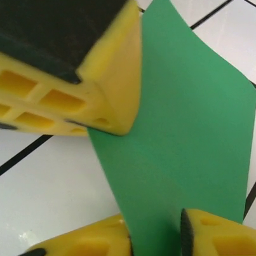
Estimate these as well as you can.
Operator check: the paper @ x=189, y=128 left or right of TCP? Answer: Looks like right.
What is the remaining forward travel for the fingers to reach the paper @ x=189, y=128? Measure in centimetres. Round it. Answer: 5 centimetres along the approach axis.
